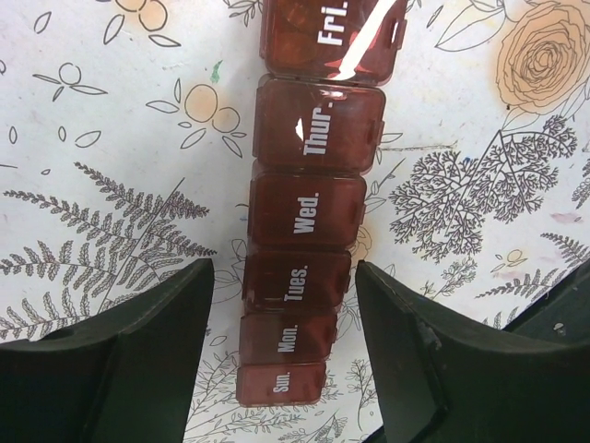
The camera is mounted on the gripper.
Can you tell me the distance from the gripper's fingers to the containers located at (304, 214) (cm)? 3.5
